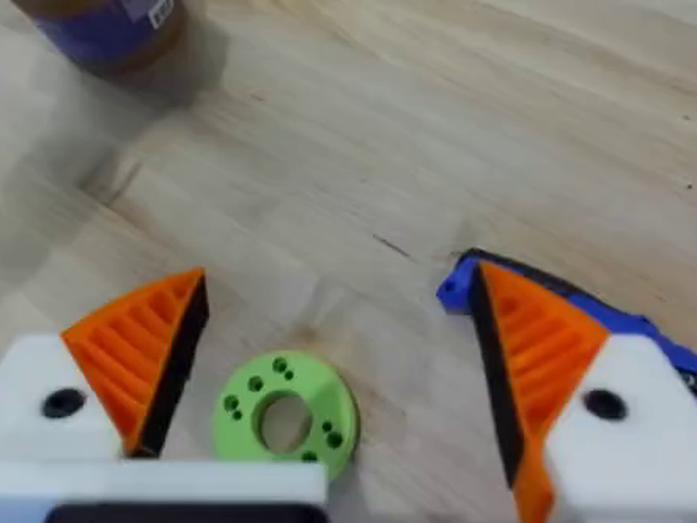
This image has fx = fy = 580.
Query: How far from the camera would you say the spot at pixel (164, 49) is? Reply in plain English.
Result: Approximately 49.7 centimeters.
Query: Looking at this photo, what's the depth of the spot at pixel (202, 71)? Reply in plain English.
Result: Its depth is about 48.9 centimeters.
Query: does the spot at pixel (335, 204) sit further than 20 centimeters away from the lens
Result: Yes.
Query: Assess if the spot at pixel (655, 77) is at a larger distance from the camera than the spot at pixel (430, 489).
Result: Yes.
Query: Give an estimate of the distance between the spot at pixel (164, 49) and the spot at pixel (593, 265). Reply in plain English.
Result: It comes to 39.0 centimeters.
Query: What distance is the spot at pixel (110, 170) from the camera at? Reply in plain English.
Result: Its depth is about 46.0 centimeters.
